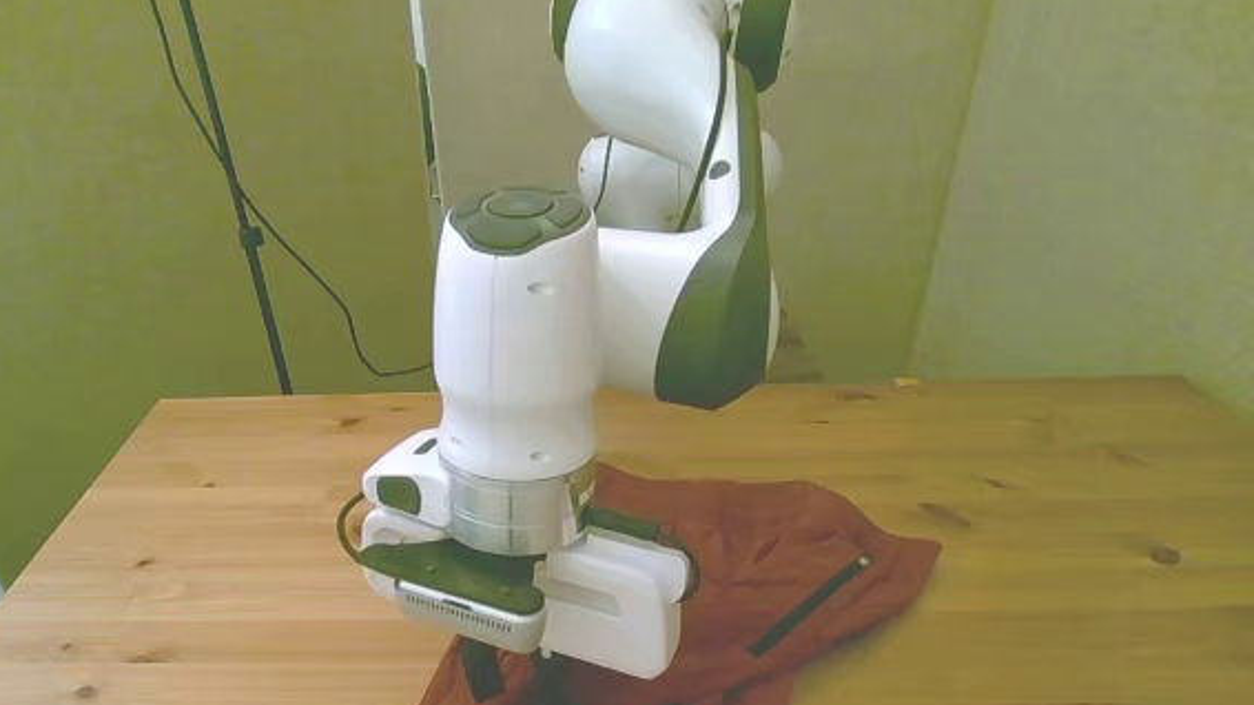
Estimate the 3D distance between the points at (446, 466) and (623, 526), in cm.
10.0
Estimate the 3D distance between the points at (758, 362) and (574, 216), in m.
0.14
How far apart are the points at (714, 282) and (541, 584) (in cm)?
19.2
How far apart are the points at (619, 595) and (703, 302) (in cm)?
16.3
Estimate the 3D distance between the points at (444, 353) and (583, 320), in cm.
7.1
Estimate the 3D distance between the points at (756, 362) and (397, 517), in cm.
22.2
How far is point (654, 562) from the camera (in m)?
0.47
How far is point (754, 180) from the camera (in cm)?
52.2
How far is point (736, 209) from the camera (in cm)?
51.1
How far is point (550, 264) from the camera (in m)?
0.40
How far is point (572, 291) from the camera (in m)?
0.41
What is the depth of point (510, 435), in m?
0.44
